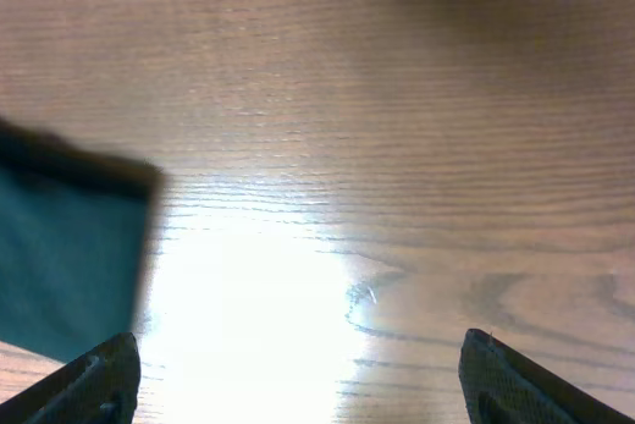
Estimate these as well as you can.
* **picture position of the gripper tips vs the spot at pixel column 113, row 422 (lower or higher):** higher
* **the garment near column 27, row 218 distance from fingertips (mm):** 260
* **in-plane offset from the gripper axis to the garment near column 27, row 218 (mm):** left 188, then down 42
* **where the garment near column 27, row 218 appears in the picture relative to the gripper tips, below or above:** above
